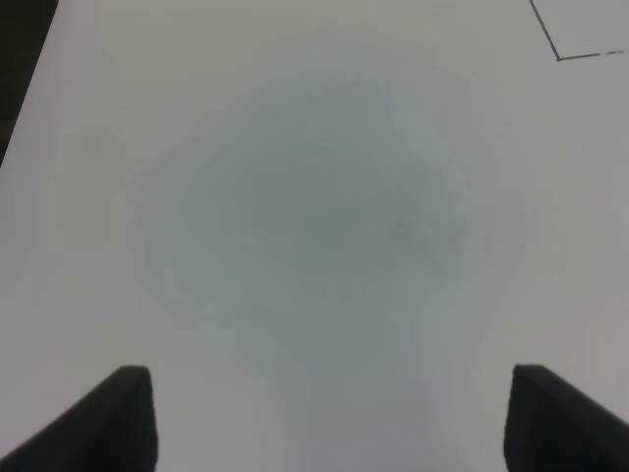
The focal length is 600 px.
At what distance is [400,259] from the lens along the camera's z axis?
398 mm

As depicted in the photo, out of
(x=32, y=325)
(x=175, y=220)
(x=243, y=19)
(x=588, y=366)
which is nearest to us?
(x=588, y=366)

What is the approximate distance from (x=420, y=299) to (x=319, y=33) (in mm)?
280

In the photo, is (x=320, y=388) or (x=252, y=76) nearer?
(x=320, y=388)

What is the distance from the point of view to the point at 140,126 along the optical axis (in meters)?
0.496

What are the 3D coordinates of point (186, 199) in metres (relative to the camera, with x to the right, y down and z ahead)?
(-0.095, -0.025, 0.447)

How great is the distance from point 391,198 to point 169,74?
238mm

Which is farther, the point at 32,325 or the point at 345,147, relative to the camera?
the point at 345,147

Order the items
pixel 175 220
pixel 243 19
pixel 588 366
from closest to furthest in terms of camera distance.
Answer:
pixel 588 366
pixel 175 220
pixel 243 19

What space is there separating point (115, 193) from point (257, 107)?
0.133 metres

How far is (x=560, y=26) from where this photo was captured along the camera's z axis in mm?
511

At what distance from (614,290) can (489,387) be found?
0.336 ft

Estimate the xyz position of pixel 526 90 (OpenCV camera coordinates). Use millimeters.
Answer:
(167, -111, 472)

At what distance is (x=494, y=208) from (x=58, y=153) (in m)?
0.342

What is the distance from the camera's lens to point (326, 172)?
0.448 m

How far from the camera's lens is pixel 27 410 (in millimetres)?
365

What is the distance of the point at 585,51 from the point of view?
490 millimetres

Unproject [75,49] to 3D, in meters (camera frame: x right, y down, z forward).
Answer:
(-0.222, -0.171, 0.562)

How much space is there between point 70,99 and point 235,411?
324 mm

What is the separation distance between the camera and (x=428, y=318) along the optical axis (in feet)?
1.221

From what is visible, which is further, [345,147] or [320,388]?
[345,147]

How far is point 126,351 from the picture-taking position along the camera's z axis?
38.1cm

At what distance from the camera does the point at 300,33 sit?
1.781 ft
